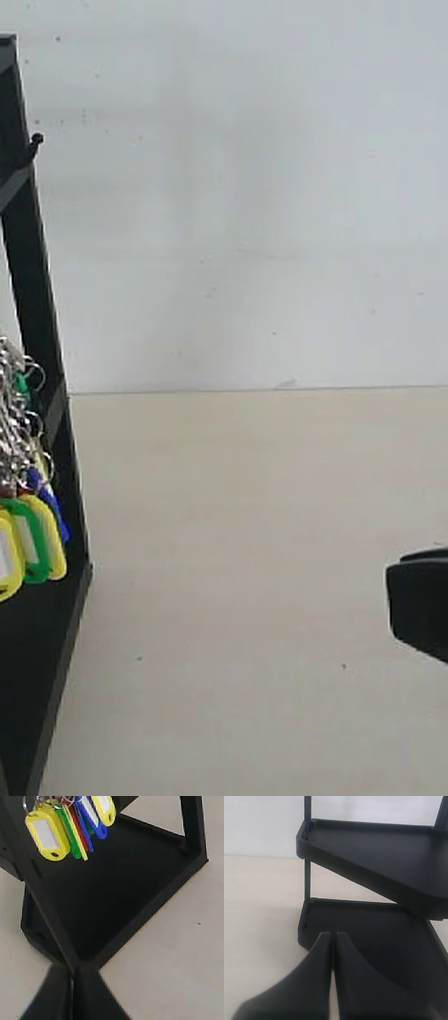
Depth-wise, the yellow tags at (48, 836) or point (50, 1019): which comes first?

Point (50, 1019).

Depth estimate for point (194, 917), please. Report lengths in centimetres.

48.5 cm.

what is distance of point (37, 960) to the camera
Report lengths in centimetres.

49.0 cm.

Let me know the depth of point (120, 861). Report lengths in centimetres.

55.5 cm.

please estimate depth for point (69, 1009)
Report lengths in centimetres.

9.2 cm.

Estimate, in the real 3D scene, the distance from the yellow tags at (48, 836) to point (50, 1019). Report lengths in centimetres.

23.0 cm.

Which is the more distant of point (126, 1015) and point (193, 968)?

Point (193, 968).

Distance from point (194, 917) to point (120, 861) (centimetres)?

12.9 cm.

